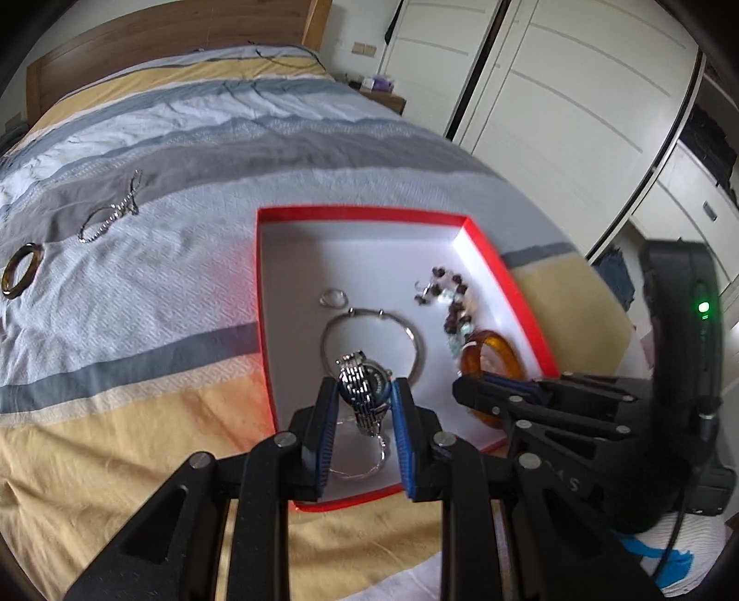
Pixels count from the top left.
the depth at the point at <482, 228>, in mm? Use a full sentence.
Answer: From the lens, the point at <482, 228> is about 316 millimetres away.
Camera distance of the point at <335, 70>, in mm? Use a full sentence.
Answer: The distance from the camera to the point at <335, 70> is 1304 millimetres.
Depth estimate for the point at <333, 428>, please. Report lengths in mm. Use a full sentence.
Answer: The distance from the camera to the point at <333, 428> is 94 millimetres.
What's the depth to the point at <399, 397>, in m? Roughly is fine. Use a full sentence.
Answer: Relative to the camera, the point at <399, 397> sits at a depth of 0.10 metres.
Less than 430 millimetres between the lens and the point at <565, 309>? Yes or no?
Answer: Yes.
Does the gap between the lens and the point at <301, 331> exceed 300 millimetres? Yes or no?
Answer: No.
